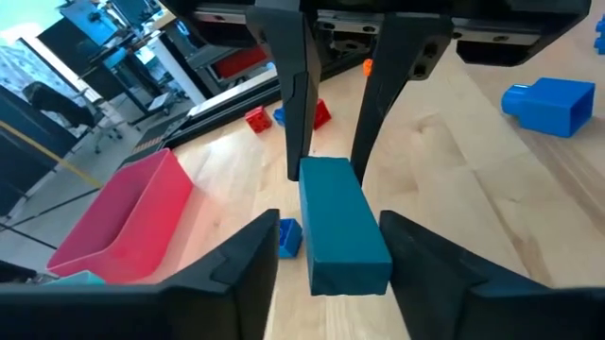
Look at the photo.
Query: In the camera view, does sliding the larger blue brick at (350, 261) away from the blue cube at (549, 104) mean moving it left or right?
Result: Left
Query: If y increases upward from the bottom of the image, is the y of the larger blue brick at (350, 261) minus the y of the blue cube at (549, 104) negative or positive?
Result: Negative
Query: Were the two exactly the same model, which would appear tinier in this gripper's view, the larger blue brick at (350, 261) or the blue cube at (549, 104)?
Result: The blue cube
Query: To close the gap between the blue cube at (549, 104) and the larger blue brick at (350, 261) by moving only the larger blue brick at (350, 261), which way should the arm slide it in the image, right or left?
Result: Right
